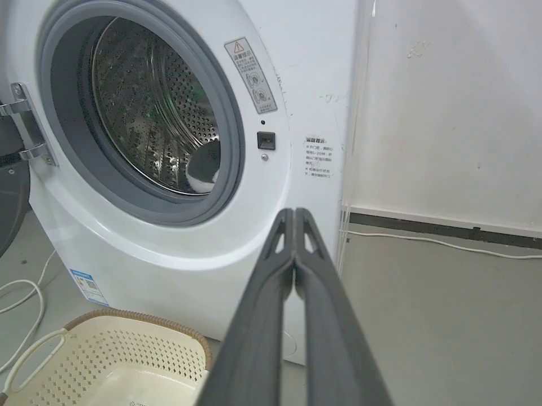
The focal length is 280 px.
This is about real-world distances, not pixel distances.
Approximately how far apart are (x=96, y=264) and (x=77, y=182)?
0.620 ft

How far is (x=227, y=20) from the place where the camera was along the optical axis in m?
0.282

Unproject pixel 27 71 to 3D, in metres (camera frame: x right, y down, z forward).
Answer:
(-0.363, -0.197, 0.414)

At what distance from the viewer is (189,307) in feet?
1.849

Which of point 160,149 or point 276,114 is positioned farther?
point 160,149

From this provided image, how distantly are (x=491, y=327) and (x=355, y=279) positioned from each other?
325mm

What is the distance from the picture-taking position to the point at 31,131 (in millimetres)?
469

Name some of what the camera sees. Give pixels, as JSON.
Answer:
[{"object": "white cable", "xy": [42, 307]}]

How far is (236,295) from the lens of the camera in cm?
48.9

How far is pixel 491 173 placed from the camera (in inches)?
28.34

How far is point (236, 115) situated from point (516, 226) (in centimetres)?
89.3

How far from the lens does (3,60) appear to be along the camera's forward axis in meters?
0.414

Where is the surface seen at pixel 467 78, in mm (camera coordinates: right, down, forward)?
(478, -305, 633)

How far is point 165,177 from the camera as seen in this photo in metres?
0.597

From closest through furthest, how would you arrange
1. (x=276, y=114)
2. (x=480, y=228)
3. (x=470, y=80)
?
1. (x=276, y=114)
2. (x=470, y=80)
3. (x=480, y=228)

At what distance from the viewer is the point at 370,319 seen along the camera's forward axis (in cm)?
64.7

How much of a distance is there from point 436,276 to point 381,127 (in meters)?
0.443

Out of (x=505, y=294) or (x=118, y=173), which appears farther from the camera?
(x=505, y=294)
